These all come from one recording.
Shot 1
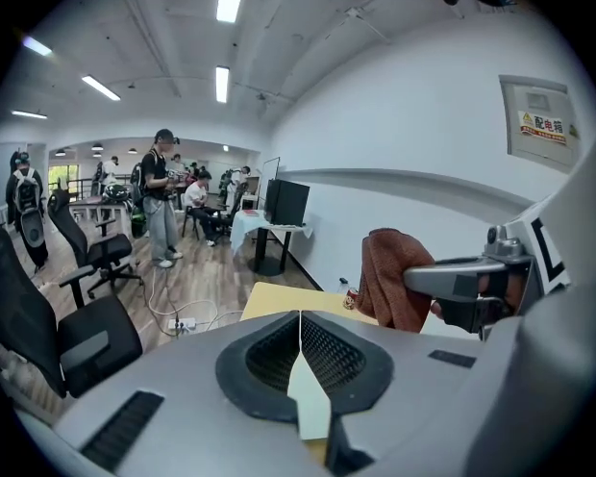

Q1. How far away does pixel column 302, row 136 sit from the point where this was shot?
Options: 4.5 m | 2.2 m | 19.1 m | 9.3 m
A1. 2.2 m

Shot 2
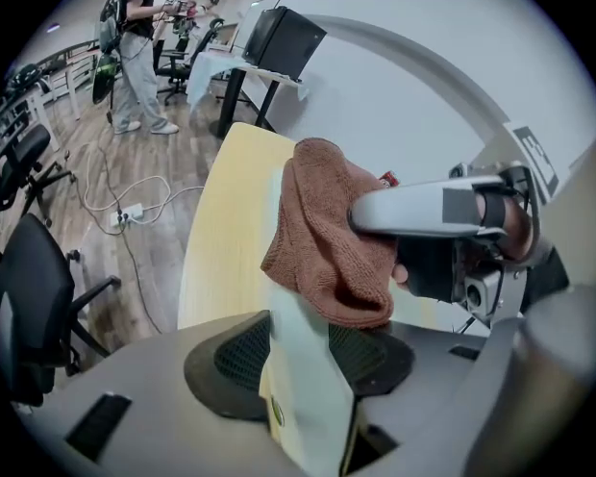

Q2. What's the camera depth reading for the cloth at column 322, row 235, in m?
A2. 0.1 m

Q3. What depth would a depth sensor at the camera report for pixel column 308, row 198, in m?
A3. 0.1 m

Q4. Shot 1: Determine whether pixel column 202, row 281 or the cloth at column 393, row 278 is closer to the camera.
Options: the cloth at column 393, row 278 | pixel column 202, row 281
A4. the cloth at column 393, row 278

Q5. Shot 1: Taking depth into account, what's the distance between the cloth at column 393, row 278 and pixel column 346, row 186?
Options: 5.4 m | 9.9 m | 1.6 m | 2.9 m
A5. 1.6 m

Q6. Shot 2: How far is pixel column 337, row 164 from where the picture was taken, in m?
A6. 0.1 m

